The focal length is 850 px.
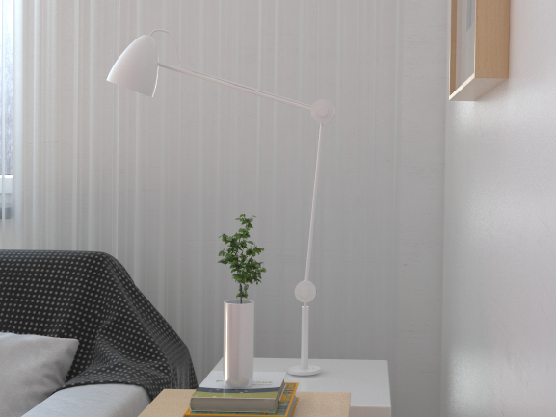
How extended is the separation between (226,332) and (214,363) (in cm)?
96

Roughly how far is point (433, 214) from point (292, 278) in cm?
43

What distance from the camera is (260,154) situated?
7.68 feet

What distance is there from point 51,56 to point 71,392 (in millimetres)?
1009

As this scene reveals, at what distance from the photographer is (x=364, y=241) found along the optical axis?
90.1 inches

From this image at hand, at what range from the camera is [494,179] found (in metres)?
1.36

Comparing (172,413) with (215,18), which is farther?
(215,18)

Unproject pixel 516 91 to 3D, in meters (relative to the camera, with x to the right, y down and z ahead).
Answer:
(0.33, -0.16, 1.16)

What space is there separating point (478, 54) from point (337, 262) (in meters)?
1.17

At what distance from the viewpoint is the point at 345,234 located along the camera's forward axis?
2.30 metres

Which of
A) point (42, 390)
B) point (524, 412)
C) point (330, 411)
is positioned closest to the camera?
point (524, 412)

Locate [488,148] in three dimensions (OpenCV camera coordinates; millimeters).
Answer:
(362, -103, 1445)

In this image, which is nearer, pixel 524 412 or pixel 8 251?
pixel 524 412

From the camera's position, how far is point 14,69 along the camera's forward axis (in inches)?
93.8

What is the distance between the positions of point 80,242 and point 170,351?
0.45 meters

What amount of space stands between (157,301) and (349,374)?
68 cm

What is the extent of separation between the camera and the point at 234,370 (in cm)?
142

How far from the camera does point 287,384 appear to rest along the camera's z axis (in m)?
1.54

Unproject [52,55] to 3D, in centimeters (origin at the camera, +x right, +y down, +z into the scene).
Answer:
(-61, -42, 237)

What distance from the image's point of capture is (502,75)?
1.23m

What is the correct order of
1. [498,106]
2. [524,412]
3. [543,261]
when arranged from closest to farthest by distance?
[543,261] < [524,412] < [498,106]

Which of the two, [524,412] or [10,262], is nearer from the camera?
[524,412]

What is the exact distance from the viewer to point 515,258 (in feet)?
3.79
